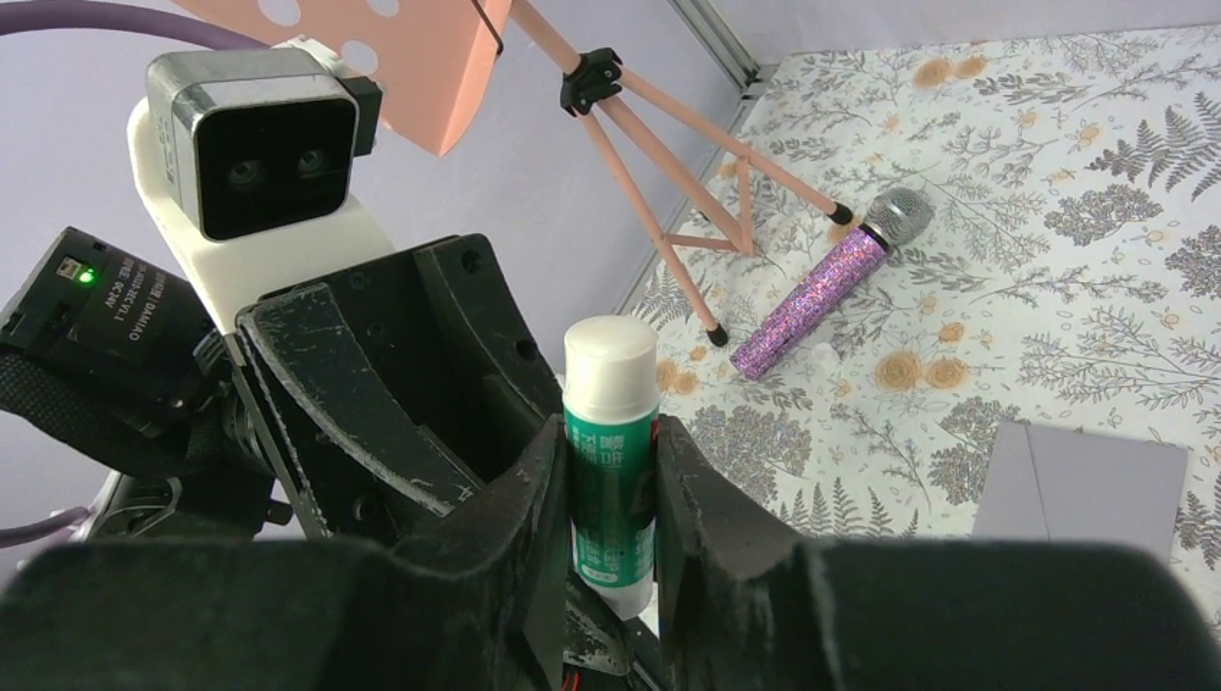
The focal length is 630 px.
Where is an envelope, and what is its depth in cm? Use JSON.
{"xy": [1079, 488], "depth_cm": 43.4}
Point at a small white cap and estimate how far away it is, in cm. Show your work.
Pixel: (612, 395)
Edge pixels: (611, 315), (611, 423)
Apparent size = 423 - 315 = 108 px
Physical size ≈ 2.1 cm
Depth = focal length × physical size / apparent size = 630 × 2.1 / 108 = 12.2 cm
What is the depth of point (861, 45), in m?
0.76
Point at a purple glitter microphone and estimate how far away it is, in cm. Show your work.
Pixel: (900, 209)
Edge pixels: (733, 364), (922, 194)
Apparent size = √((922 - 733)² + (364 - 194)²) = 254 px
Physical size ≈ 24.3 cm
Depth = focal length × physical size / apparent size = 630 × 24.3 / 254 = 60.3 cm
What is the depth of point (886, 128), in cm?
68.7
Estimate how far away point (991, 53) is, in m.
0.64
